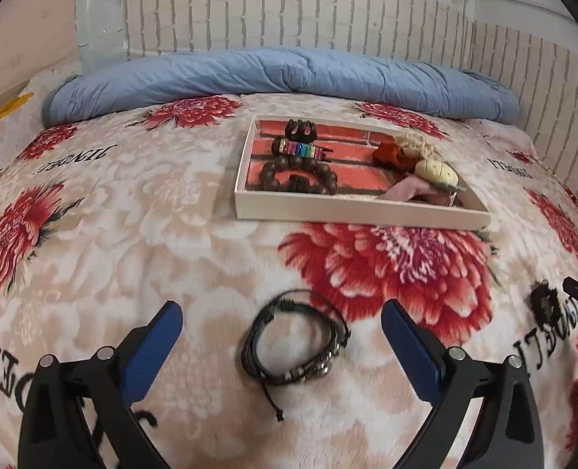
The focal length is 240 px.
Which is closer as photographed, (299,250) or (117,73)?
(299,250)

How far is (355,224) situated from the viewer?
25.0 centimetres

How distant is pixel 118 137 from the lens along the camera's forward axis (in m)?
0.41

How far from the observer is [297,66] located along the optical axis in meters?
0.61

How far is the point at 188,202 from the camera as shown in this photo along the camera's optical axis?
0.26 m

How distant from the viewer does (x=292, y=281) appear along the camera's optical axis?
198 millimetres

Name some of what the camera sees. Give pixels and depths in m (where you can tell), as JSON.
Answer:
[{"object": "scrunchie", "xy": [545, 299]}, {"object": "black cord bracelet", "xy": [296, 338]}, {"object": "rolled blue quilt", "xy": [281, 79], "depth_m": 0.621}, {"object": "rainbow clip", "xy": [298, 148], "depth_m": 0.311}, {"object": "wooden bead bracelet", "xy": [300, 175]}, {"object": "white shallow tray", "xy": [359, 216], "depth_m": 0.245}]

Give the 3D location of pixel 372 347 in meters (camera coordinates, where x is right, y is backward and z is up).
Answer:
(0.062, -0.160, -0.084)

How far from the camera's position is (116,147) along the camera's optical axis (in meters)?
0.37

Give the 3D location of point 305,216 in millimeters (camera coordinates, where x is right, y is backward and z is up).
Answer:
(16, -242, 18)

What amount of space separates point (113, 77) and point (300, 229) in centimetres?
83.5

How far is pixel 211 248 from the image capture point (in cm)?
21.4

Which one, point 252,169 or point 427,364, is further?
point 252,169

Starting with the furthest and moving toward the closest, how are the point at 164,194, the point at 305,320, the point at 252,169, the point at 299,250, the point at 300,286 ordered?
1. the point at 252,169
2. the point at 164,194
3. the point at 299,250
4. the point at 300,286
5. the point at 305,320

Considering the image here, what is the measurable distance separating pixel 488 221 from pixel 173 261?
1.270 feet

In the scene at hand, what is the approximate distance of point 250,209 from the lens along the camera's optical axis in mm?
234

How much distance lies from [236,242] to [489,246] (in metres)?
0.33

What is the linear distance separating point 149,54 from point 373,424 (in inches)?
53.62
